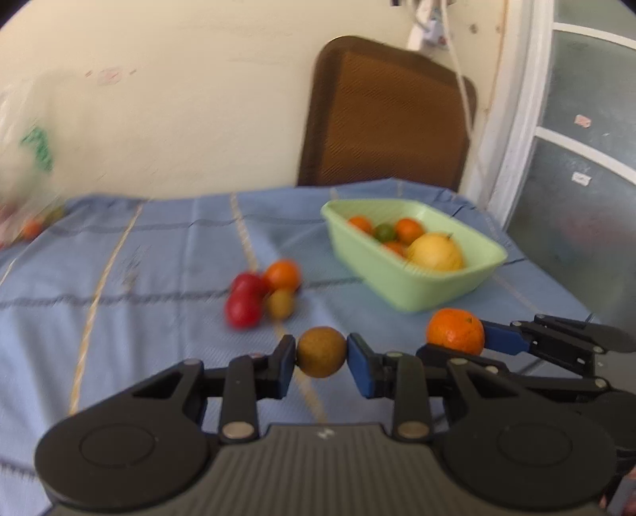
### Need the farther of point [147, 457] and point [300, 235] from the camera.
point [300, 235]

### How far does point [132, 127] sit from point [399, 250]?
43.1 centimetres

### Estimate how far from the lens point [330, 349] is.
14.3 centimetres

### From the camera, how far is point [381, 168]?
53.6 centimetres

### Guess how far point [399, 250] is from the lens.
31.2 centimetres

